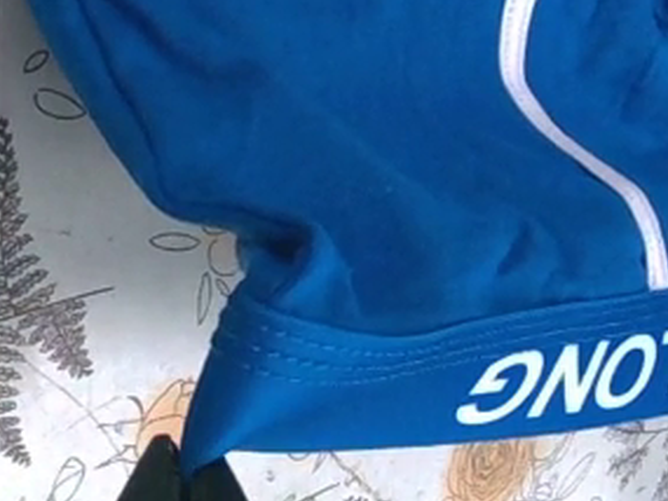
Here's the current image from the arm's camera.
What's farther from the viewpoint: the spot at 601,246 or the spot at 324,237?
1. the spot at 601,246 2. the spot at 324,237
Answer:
1. the spot at 601,246
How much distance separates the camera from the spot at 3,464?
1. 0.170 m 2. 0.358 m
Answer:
1. 0.170 m
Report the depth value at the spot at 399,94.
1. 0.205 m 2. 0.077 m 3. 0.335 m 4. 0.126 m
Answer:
1. 0.205 m
